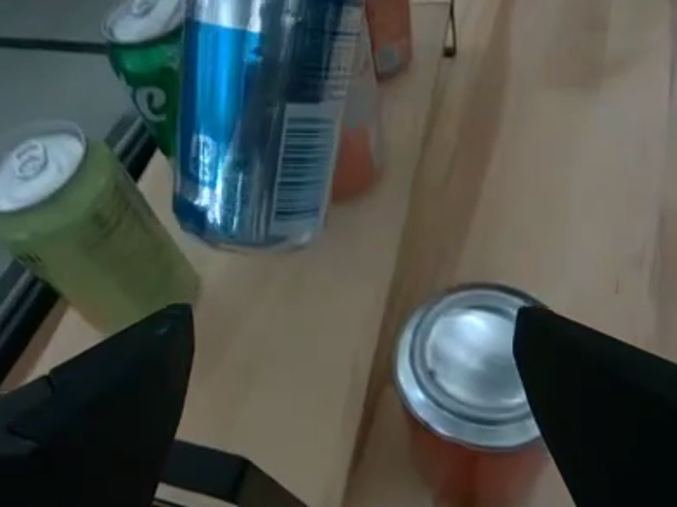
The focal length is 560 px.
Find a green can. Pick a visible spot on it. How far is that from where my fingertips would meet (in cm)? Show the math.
Where the fingertips would meet: at (360, 334), depth ≈ 11.0 cm
Green can: at (71, 220), depth ≈ 24.4 cm
Ahead = object depth - fingertip depth = 24.4 - 11.0 = 13.4 cm
Right of the fingertips ≈ -11.3 cm
Down from the fingertips ≈ -2.6 cm
Total distance = √(ahead² + right² + down²) = √(13.4² + (-11.3)² + (-2.6)²) = 17.7 cm
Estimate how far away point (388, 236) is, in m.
0.327
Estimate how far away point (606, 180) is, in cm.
37.3
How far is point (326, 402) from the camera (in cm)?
27.5
